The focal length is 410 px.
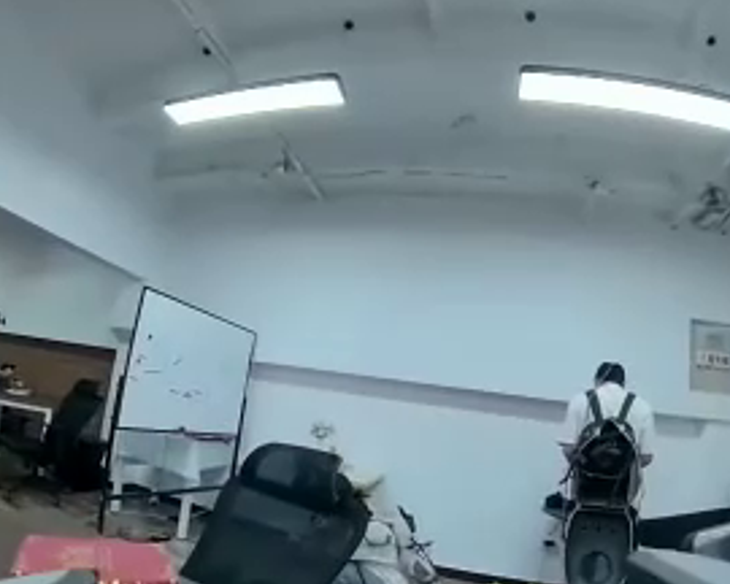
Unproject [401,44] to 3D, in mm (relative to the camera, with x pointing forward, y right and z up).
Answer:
(2496, 225, 1587)

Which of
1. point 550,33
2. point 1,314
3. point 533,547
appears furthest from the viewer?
point 1,314

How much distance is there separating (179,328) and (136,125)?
2187 millimetres

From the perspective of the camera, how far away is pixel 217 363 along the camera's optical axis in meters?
3.11

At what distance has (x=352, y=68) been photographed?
262.6 centimetres

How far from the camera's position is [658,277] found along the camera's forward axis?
2908mm

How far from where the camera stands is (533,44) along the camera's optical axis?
2.27 meters

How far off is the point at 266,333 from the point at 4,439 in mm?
2958

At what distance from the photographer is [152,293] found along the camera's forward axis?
8.338ft

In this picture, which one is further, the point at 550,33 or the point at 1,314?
the point at 1,314

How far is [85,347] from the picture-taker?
4.13m

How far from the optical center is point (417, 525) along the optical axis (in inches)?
110.64

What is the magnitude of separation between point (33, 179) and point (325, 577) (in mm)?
3568

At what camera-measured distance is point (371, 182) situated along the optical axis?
3621mm

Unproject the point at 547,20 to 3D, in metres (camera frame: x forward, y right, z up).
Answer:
(2.156, 1.044, 1.638)

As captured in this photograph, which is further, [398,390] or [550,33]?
[398,390]

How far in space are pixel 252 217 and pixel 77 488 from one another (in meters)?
3.13

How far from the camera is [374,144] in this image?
3.41 meters

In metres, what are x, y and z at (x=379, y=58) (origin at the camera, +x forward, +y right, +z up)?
(2.519, 0.091, 1.498)

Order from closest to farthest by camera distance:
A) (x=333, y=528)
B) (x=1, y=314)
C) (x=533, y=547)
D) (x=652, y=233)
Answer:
(x=333, y=528) → (x=533, y=547) → (x=652, y=233) → (x=1, y=314)

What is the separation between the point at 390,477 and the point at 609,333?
2.06 metres

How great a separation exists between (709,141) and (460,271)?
2.12 metres
